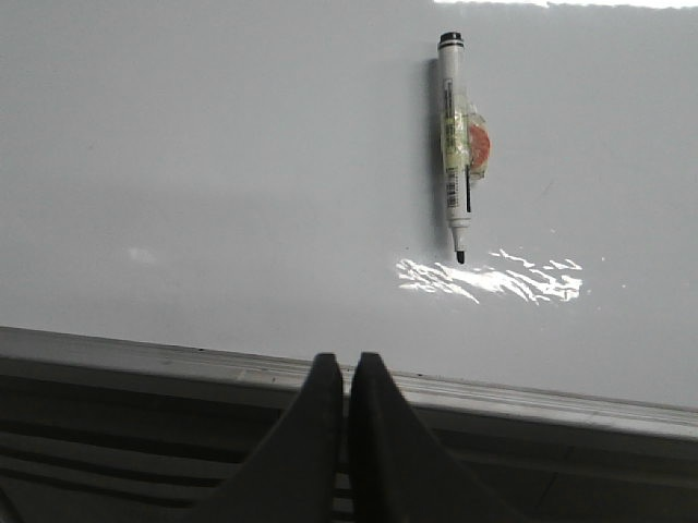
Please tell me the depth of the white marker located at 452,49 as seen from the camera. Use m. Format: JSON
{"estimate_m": 0.320}
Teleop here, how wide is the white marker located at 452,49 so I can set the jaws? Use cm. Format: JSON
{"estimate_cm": 1.6}
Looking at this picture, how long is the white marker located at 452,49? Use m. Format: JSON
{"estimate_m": 0.137}
